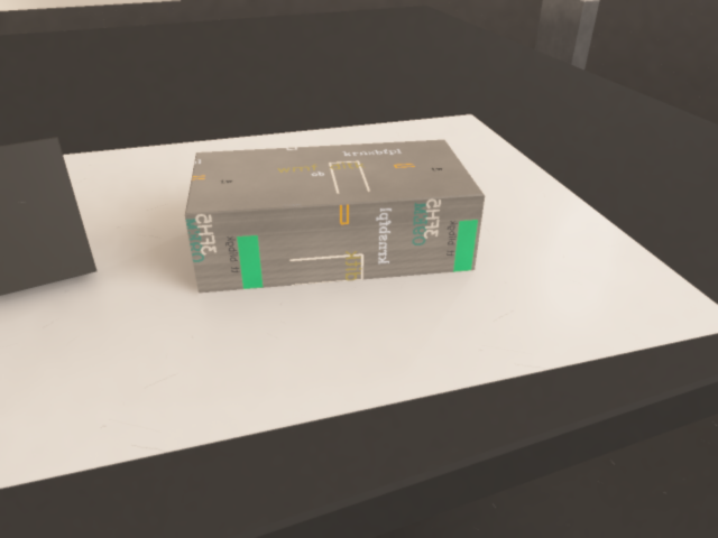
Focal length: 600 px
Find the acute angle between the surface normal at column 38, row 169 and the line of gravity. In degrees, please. 66
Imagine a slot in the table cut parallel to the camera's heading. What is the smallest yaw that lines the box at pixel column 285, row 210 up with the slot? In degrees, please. 81
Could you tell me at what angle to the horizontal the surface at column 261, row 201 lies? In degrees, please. 0
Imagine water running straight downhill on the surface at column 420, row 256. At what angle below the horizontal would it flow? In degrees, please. 90
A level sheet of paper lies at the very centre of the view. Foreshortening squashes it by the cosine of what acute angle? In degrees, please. 56
